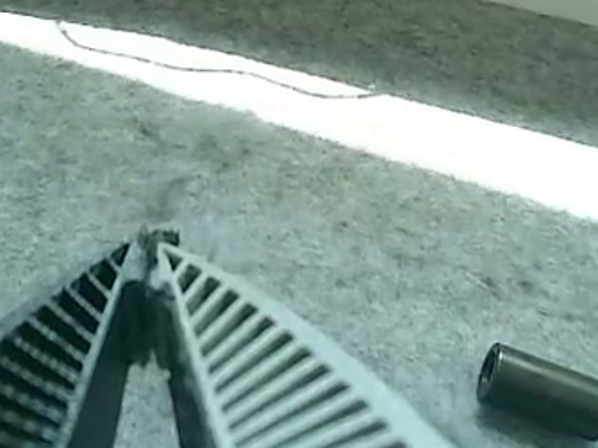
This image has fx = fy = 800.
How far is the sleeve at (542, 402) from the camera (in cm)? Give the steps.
Physical size: about 1.9 cm
Endpoints: (535, 424), (556, 365)
Size in pixels = sqrt((556 - 535)^2 + (424 - 365)^2) = 63 px
Distance = focal length * physical size / size in pixels = 800 * 1.9 / 63 = 24.1 cm
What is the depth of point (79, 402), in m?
0.094
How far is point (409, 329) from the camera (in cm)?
26.6
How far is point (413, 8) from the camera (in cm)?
43.6
